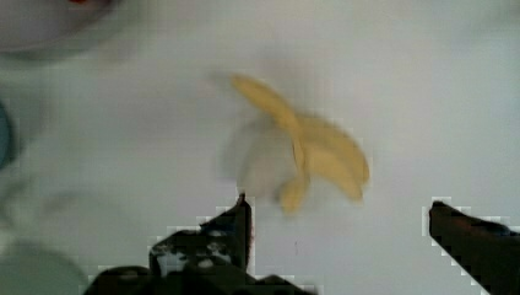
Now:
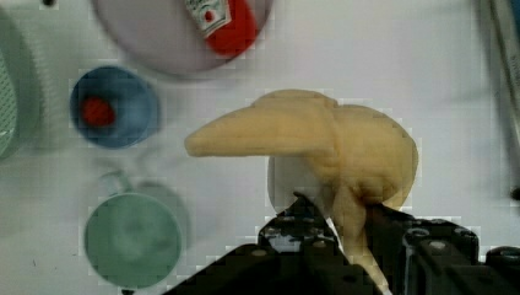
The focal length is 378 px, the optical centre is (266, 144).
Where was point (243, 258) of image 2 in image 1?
on the gripper
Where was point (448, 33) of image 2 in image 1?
out of view
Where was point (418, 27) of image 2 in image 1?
out of view
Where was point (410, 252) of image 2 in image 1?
on the gripper
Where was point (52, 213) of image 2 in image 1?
out of view
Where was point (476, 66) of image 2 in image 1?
out of view
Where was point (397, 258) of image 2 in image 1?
on the gripper
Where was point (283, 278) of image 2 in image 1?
on the gripper
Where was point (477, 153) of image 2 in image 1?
out of view
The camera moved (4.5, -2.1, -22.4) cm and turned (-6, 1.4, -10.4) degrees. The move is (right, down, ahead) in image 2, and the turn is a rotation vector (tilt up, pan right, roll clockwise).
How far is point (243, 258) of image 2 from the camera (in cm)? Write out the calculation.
Match in image 1: it moves with the camera, so can't triangulate
Depth by eye ≈ 10.4 cm
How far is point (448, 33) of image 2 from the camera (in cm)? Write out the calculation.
Match in image 1: out of view, so can't triangulate
Depth by eye ≈ 54.0 cm
